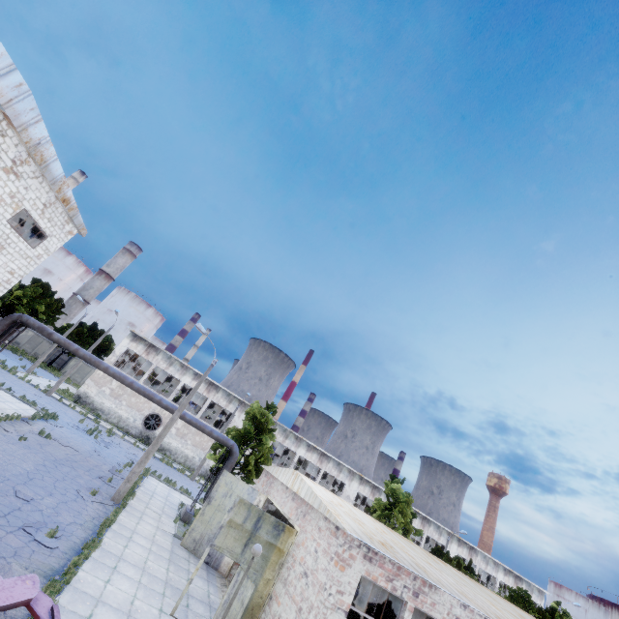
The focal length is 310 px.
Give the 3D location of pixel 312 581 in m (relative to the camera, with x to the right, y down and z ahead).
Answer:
(0.10, 8.25, 9.38)

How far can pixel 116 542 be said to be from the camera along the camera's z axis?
41.8 feet

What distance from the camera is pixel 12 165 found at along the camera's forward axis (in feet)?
44.7

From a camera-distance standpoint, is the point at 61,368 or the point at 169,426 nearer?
the point at 169,426

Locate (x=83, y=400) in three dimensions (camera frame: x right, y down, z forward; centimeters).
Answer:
(-2595, 1050, 3556)

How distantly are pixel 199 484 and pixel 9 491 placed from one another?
81.8 feet

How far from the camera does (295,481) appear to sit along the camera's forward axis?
46.8ft

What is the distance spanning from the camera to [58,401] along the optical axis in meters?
31.4

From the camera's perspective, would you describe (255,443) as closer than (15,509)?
No

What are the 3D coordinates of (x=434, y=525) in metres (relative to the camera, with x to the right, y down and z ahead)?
(18.17, 31.36, 44.91)

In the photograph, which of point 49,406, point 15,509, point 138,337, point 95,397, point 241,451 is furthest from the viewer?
point 138,337

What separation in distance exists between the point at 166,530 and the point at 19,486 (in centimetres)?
746

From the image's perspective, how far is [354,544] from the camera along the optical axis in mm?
9094

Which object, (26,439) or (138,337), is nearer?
(26,439)

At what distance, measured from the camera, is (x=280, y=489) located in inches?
627

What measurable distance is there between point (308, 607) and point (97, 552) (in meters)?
8.08

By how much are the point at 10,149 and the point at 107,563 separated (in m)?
16.9

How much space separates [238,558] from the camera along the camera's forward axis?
1112 centimetres

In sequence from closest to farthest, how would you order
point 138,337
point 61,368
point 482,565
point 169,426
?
point 169,426, point 138,337, point 482,565, point 61,368

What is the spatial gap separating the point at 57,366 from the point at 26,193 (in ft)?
172

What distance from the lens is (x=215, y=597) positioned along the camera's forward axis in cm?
1315

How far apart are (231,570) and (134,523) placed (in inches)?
209

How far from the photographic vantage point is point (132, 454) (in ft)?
94.1
